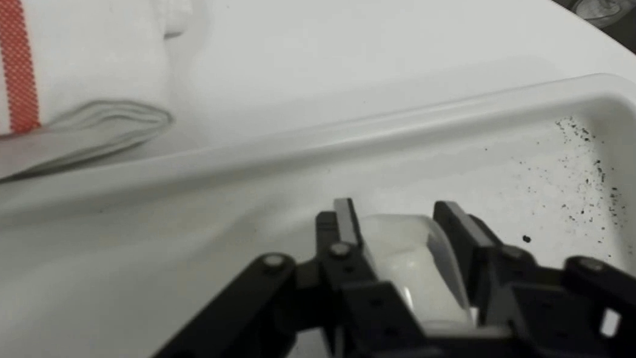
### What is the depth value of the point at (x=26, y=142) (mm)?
approx. 175 millimeters

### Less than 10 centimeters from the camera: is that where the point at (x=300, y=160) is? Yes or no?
no

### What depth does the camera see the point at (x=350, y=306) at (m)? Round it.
approx. 0.10 meters

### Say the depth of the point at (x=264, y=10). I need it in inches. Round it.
approx. 10 inches

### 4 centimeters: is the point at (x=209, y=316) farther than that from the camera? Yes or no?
yes

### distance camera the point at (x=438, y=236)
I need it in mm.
approx. 163 millimeters

